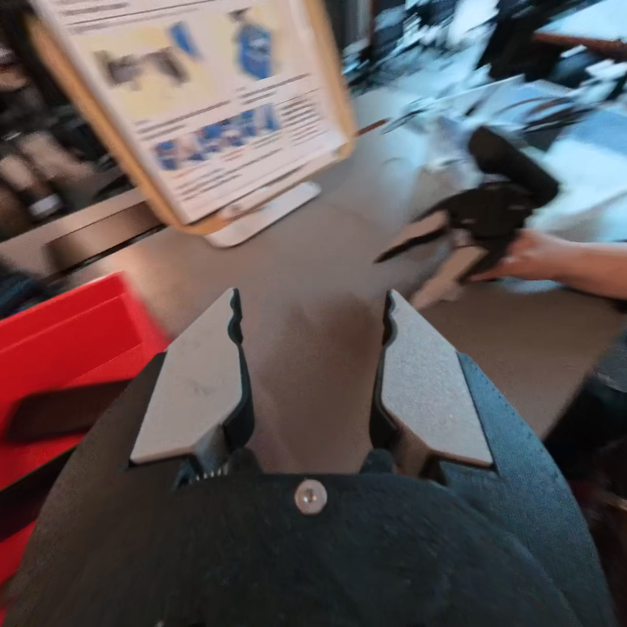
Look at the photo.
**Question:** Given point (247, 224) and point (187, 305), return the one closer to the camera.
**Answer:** point (187, 305)

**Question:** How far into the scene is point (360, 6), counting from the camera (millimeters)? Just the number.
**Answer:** 758

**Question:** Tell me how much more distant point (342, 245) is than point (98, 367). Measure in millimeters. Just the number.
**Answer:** 100

